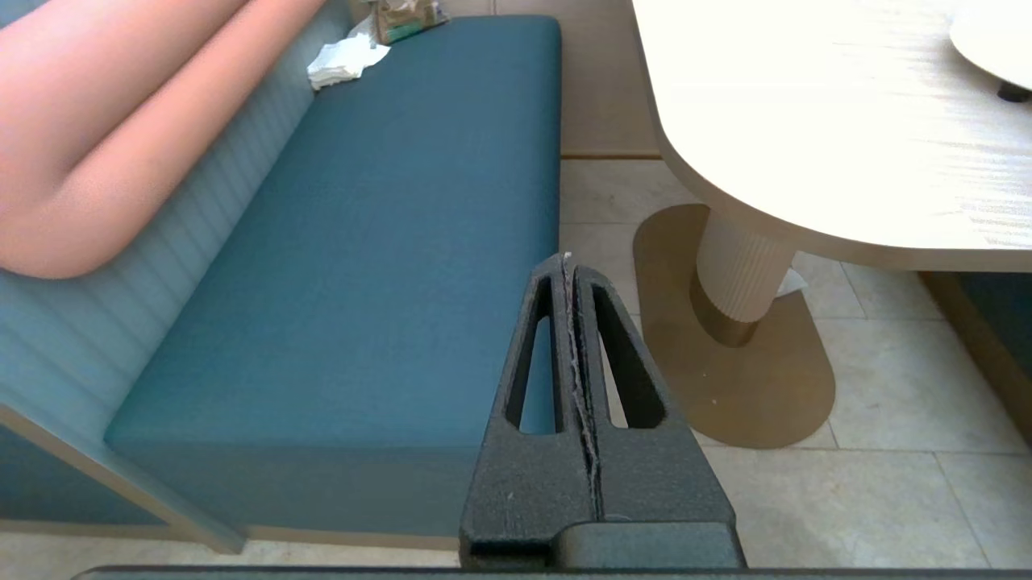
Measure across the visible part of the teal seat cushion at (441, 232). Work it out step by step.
Physical size ≈ 112.7 cm
Endpoints: (252, 532), (559, 45)
Size in the image = √((559 − 252)² + (532 − 45)²) = 576 px
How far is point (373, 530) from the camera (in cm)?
76.3
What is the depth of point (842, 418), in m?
1.061
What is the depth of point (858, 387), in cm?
110.6
